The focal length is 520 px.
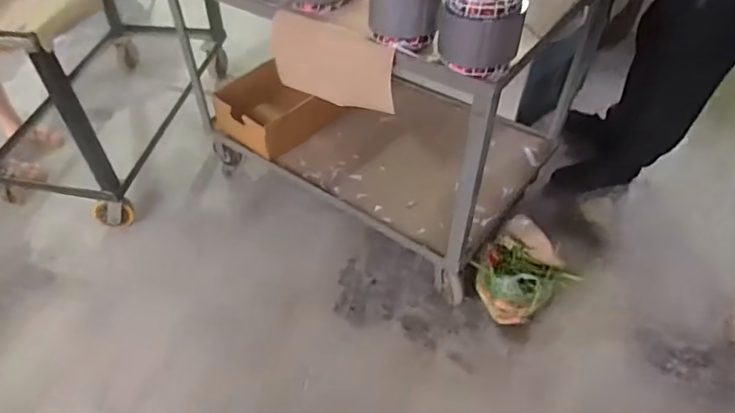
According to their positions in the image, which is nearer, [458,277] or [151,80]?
[458,277]

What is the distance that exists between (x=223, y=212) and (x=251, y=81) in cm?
49.6

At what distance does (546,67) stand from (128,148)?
153.4 cm

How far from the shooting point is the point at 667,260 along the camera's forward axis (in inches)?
61.34

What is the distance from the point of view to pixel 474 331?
154.3 cm

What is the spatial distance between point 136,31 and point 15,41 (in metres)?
1.131

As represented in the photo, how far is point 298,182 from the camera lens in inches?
71.34

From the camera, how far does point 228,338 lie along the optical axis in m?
1.528

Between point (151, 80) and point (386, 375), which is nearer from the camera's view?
point (386, 375)

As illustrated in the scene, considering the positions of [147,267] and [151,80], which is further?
[151,80]

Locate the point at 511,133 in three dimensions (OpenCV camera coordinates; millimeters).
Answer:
(425, -225, 1693)

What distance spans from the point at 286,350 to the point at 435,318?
1.460 feet

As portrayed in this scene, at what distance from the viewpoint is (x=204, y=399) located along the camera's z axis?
1.403 meters

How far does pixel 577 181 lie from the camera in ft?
7.057

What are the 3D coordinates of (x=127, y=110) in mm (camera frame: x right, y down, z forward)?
(-1032, -414, 2102)

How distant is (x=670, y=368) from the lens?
1.527 m

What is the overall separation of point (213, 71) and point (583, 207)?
1550 mm

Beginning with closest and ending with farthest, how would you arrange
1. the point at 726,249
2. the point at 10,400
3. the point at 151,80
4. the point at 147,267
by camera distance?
the point at 10,400
the point at 726,249
the point at 147,267
the point at 151,80

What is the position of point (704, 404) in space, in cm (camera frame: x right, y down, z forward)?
(82.9, 49.8, 148.5)

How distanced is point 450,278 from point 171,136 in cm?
116.0

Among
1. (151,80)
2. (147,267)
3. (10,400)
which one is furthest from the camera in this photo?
(151,80)

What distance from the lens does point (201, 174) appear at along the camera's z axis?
6.471 ft

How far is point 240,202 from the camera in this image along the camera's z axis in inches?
74.93
